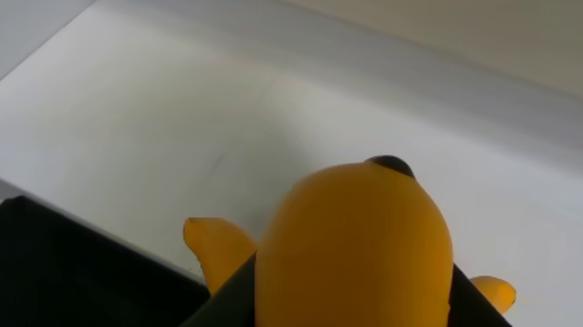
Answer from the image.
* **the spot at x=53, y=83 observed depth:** 12.1 in
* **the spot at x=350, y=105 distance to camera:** 11.1 in
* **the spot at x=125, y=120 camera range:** 11.3 in
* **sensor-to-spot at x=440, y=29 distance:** 11.3 in
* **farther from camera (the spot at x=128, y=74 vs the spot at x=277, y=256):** The spot at x=128, y=74
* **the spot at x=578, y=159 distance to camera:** 9.9 in
